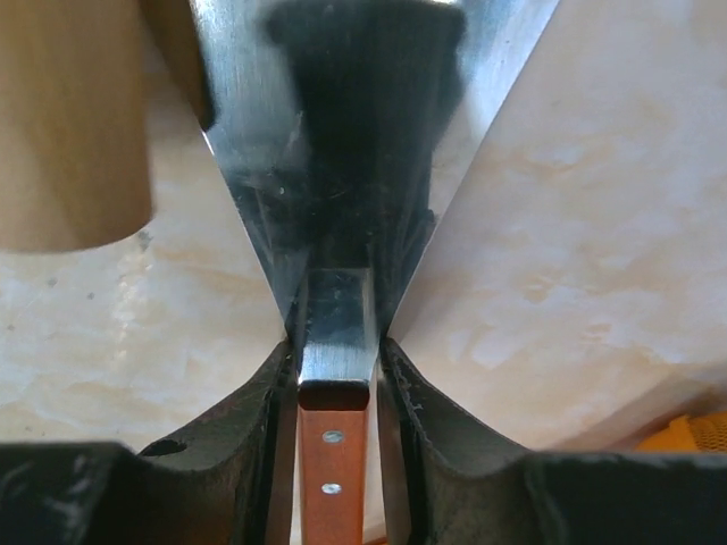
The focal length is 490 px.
1. the depth at the point at column 24, row 290? Reply in plain English.
About 13.1 centimeters from the camera.
2. closer one? the point at column 606, row 418 / the point at column 554, row 500
Reply in plain English.
Closer: the point at column 554, row 500
3. From the point at column 25, row 408, how far is the point at column 21, row 260? Reply in plain English.
Around 7.2 centimeters, point to point.
4. I need the actual distance from the point at column 24, row 290 to the point at column 678, row 99, not the on-screen one. Reply in plain English.
About 16.5 centimeters apart.
5. The point at column 0, row 439 is further than the point at column 21, row 260 by how much? Reply in plain English.
Around 5.5 centimeters, I think.
6. closer one? the point at column 25, row 408 / the point at column 678, row 99
Reply in plain English.
The point at column 678, row 99, by the look of it.
7. Find the distance between the point at column 606, row 418 and the point at column 554, row 500. Reply in plain English.
That's roughly 17.2 centimeters.
